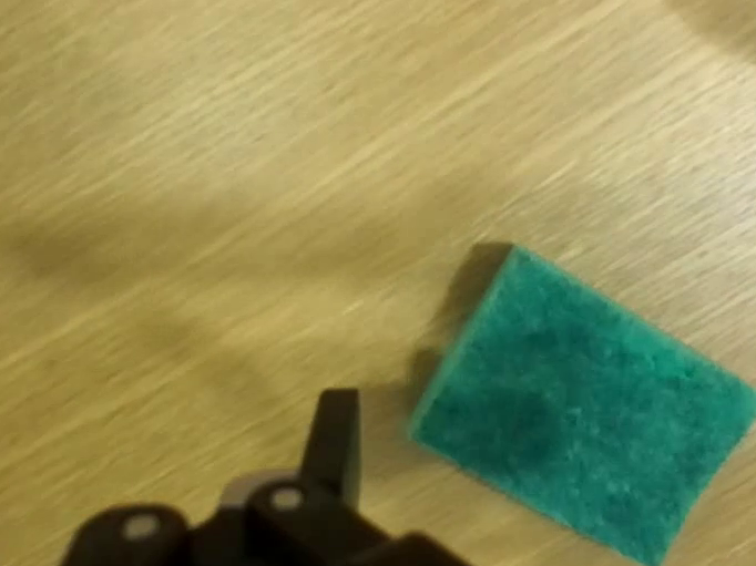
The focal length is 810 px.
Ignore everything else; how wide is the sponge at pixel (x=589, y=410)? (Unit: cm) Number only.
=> 6.2
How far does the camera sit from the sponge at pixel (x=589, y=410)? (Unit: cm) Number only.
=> 22.7
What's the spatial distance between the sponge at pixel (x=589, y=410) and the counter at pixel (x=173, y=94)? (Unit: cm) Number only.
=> 14.4
